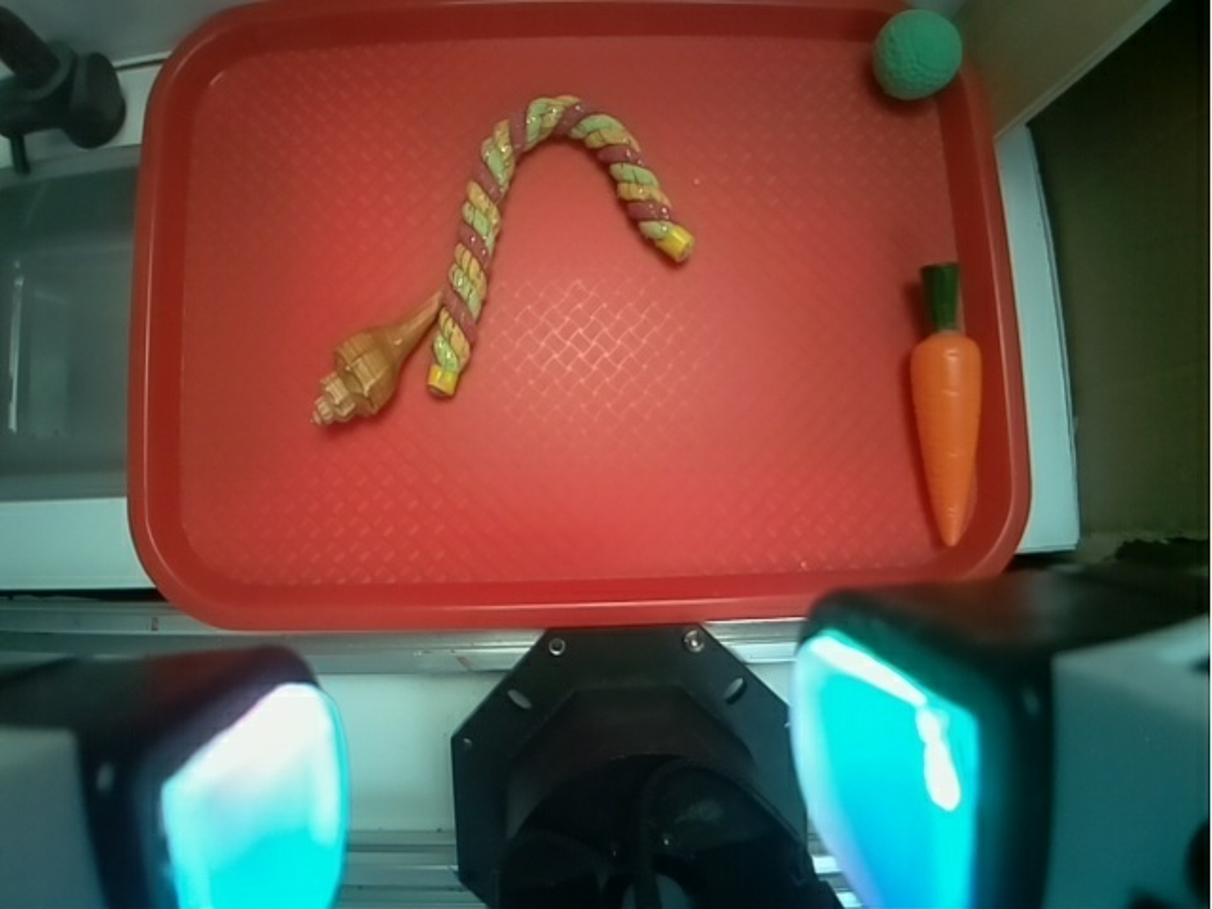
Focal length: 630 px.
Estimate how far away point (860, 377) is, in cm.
29.8
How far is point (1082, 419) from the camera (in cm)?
29.8
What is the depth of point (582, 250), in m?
0.297
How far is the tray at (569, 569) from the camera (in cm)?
29.4
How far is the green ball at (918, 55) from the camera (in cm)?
29.7
